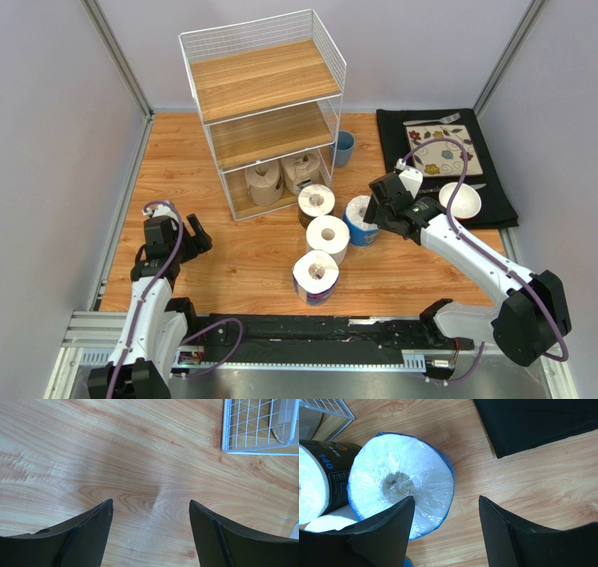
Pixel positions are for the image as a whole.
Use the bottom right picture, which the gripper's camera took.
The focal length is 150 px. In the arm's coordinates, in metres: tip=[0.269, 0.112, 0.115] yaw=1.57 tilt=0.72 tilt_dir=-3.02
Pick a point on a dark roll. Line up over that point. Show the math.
Dark roll: pixel (320, 479)
Where the gripper would land: (445, 499)
Gap right in the picture ≈ -0.137 m
Gap up in the picture ≈ 0.020 m
Picture right, in the arm's axes = (cos(yaw), sin(yaw)) = (cos(1.57), sin(1.57)) = (0.001, 1.000)
Picture up, in the arm's axes = (-sin(yaw), cos(yaw)) = (-1.000, 0.001)
Move = gap right · picture right + gap up · picture up = -0.137 · (0.001, 1.000) + 0.020 · (-1.000, 0.001) = (-0.020, -0.137) m
New position = tip + move = (0.269, 0.112) + (-0.020, -0.137) = (0.249, -0.025) m
Distance to move = √((-0.020)² + (-0.137)²) = 0.138 m
Lined up already (within 0.02 m)? 0.138 ≥ 0.02, so no
